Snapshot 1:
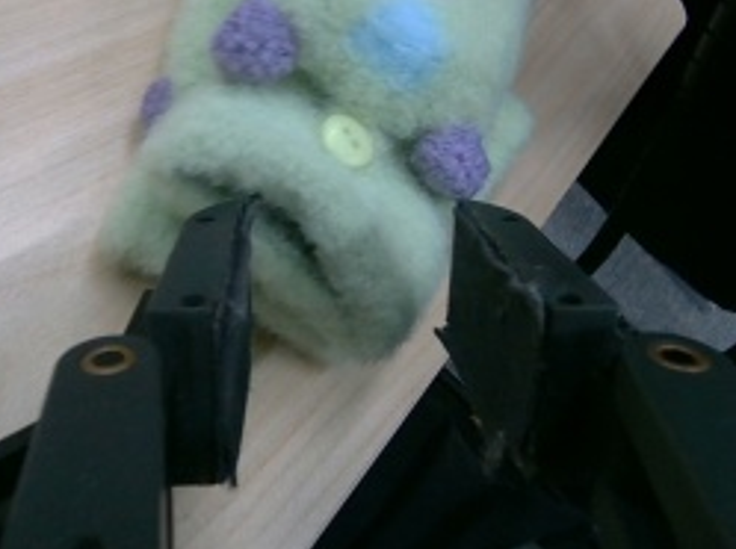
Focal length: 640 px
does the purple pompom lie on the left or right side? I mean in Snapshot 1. left
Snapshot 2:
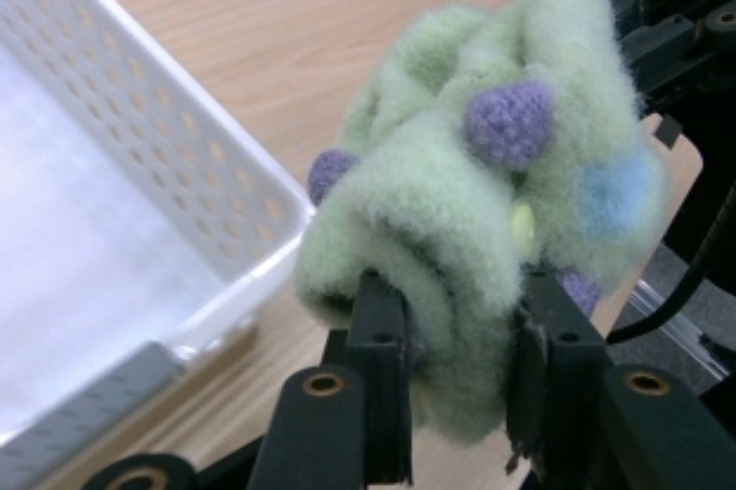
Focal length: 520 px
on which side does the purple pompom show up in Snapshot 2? right
